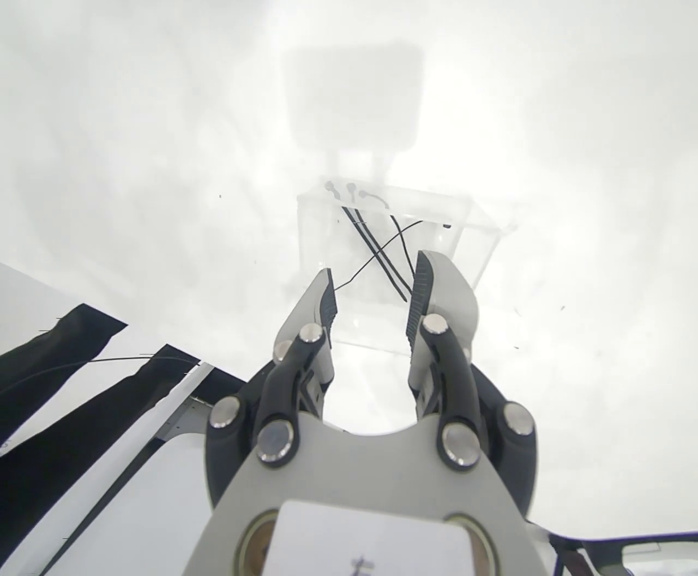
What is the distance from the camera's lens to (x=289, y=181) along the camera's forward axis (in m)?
0.15

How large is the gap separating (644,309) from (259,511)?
23.2cm

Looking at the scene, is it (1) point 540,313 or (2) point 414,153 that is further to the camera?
(1) point 540,313

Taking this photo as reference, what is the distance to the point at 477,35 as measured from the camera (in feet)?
0.34

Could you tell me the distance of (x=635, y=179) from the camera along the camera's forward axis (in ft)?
0.40

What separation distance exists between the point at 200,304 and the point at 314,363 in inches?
7.34

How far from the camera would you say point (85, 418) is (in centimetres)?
60.7

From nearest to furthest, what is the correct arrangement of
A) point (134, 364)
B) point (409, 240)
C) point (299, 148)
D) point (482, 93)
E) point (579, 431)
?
point (482, 93) < point (299, 148) < point (409, 240) < point (579, 431) < point (134, 364)

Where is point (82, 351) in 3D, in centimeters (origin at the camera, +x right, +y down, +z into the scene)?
(-81.6, 23.2, 68.7)

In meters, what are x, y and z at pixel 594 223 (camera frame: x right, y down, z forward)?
(0.126, -0.026, 0.136)

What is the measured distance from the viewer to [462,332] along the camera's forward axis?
86 mm

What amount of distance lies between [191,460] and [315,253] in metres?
0.31

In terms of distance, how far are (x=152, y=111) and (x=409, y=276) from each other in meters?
0.18

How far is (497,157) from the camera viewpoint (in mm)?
126

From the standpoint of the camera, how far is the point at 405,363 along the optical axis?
0.22 meters

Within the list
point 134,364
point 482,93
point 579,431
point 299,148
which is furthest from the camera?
point 134,364

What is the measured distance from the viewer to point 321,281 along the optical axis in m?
0.11

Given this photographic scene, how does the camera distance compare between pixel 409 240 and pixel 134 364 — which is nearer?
pixel 409 240

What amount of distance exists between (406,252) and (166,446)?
369 millimetres

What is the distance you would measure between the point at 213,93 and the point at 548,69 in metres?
0.16

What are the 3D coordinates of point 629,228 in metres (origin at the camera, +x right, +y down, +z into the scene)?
(0.144, -0.023, 0.135)

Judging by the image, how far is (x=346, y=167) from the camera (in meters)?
0.14
